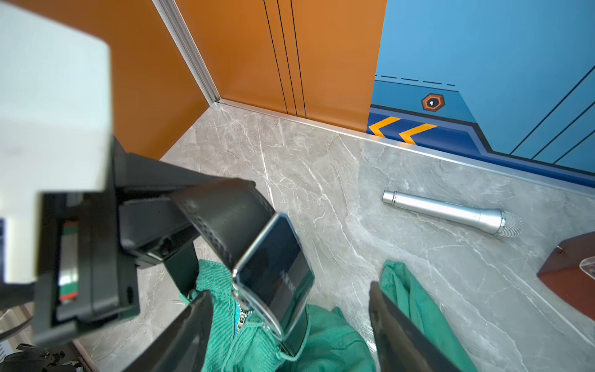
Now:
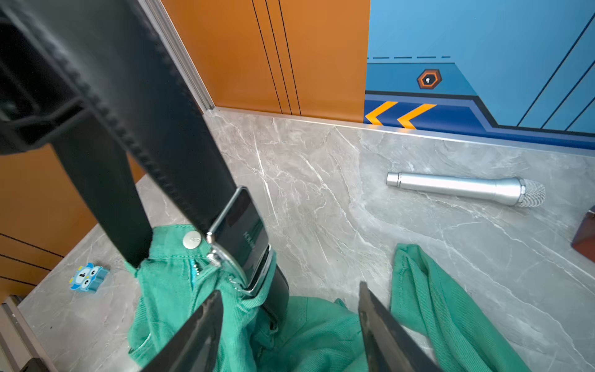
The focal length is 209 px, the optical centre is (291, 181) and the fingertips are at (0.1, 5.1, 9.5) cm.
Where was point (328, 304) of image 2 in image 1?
[325, 312]
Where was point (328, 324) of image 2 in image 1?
[324, 333]
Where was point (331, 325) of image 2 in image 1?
[326, 333]
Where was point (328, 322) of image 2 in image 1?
[324, 331]
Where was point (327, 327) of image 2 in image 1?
[323, 336]
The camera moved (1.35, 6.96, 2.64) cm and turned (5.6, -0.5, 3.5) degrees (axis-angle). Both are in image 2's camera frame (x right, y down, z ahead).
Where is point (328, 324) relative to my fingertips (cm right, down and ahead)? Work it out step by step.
Same point in image 1: (324, 333)
Lens distortion: small, but non-square pixels can throw off triangulation
Estimated depth ≈ 28.4 cm
Right of the camera ≈ 5.2 cm
Down from the camera ≈ 18.2 cm
Offset = (right, down, depth) - fingertips = (5.2, 18.2, 28.4) - (0.1, 5.1, 9.5) = (5.1, 13.1, 18.9) cm
Would closing now pinch that exact spot? no
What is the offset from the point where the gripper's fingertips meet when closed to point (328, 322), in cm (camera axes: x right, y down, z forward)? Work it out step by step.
Same point in image 1: (324, 331)
Lens distortion: small, but non-square pixels can throw off triangulation
Estimated depth ≈ 28.7 cm
Right of the camera ≈ 5.2 cm
Down from the camera ≈ 18.2 cm
Offset = (right, down, depth) - fingertips = (5.2, 18.2, 28.7) - (0.1, 5.1, 9.5) = (5.1, 13.1, 19.2) cm
Would closing now pinch that exact spot? no
